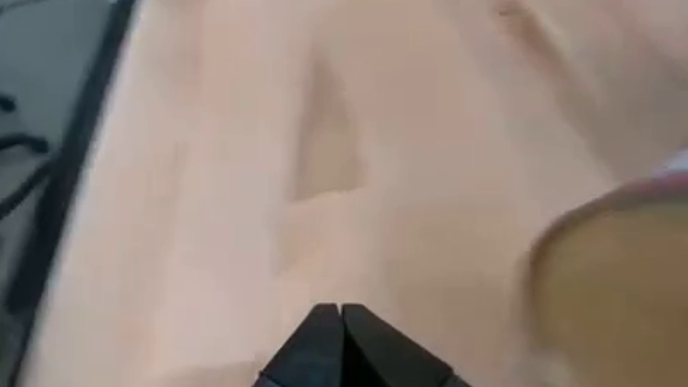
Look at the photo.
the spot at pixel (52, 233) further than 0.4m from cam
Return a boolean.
false
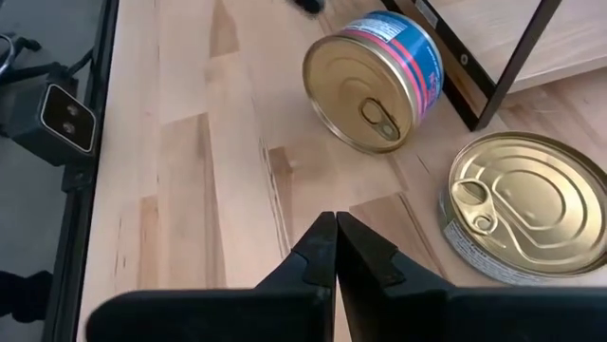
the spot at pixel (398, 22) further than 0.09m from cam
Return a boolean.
true
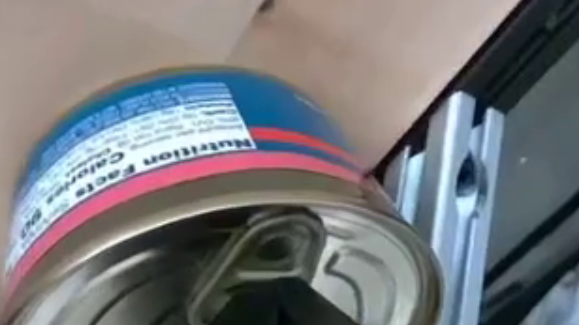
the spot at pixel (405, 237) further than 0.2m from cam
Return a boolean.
false
